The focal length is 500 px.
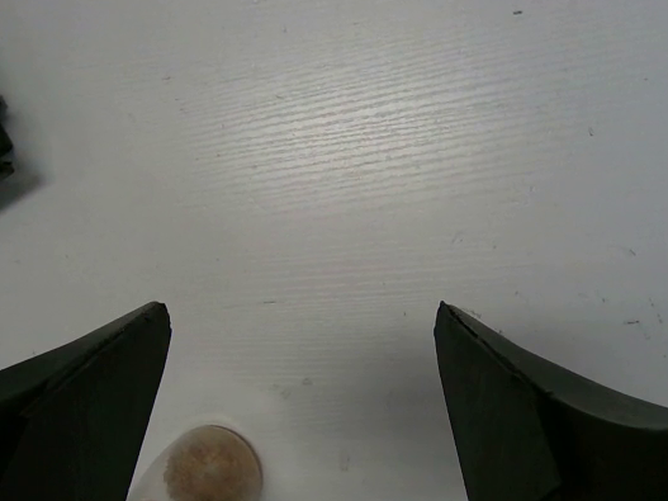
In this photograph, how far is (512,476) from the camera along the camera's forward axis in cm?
9.0

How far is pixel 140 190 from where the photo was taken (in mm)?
307

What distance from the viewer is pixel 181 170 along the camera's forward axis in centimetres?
30.2

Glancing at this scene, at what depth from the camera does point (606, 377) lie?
26.7 cm

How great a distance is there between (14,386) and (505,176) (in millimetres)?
246

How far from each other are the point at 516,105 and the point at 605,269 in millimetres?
99

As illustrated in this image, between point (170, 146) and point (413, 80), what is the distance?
0.15 meters

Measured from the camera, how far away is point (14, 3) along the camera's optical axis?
12.42 inches

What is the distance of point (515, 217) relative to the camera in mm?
270

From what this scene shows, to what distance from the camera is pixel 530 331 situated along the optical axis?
0.893 feet

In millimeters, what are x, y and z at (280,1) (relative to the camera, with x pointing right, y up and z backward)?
(-31, 143, -286)

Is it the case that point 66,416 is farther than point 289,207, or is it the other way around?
point 289,207

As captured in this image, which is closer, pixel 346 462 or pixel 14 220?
pixel 346 462

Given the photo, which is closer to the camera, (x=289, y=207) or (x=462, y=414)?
(x=462, y=414)

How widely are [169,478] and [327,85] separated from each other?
24.0cm

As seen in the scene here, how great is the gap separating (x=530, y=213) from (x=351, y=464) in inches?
6.98

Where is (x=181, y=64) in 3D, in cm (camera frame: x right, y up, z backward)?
(-9.2, 11.2, -29.8)

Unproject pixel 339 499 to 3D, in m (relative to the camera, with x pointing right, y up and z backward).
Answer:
(0.003, -0.150, -0.296)

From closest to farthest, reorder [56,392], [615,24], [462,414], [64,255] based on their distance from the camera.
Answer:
[56,392] → [462,414] → [615,24] → [64,255]

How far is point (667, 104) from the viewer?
0.25 m

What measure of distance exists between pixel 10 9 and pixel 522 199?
340 millimetres

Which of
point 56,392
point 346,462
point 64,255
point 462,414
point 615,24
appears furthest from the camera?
point 64,255

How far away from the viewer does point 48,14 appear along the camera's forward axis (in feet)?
1.02
